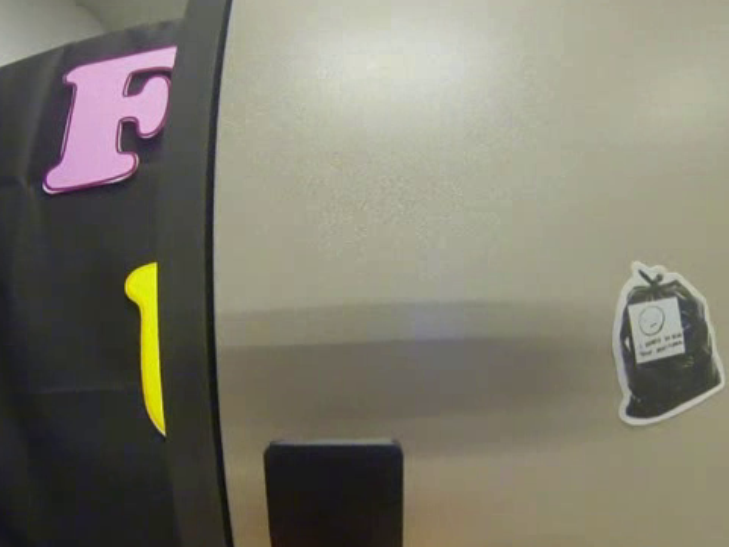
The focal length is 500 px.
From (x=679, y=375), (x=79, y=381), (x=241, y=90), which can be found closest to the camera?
(x=679, y=375)

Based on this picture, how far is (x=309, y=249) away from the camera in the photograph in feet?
0.464

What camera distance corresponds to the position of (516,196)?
0.141m

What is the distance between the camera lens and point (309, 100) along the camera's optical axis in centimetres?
15.0

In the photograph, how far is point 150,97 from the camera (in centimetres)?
82.4

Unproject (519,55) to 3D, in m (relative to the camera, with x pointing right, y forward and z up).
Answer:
(0.053, 0.150, 0.091)

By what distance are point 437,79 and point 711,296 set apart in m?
0.120

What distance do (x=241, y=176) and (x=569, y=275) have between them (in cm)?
10.4

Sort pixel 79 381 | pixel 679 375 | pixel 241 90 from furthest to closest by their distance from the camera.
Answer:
pixel 79 381
pixel 241 90
pixel 679 375

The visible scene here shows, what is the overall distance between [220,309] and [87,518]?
835 millimetres

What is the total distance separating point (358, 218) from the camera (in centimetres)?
14.2

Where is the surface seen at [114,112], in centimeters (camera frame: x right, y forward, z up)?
(-46.2, 80.7, 38.5)

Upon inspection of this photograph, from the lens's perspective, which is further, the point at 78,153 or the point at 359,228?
the point at 78,153

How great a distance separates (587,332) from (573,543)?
7.7 centimetres

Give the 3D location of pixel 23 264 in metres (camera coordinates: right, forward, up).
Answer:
(-0.606, 0.723, 0.061)

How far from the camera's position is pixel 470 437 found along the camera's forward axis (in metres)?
0.130

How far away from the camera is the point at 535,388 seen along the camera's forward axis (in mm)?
131

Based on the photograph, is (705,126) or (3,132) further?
(3,132)

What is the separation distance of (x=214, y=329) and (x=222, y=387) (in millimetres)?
20

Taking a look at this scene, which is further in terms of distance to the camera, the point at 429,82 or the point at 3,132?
the point at 3,132

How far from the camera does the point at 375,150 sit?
14.6 centimetres

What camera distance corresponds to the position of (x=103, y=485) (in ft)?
2.220

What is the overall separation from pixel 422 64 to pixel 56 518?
951 mm
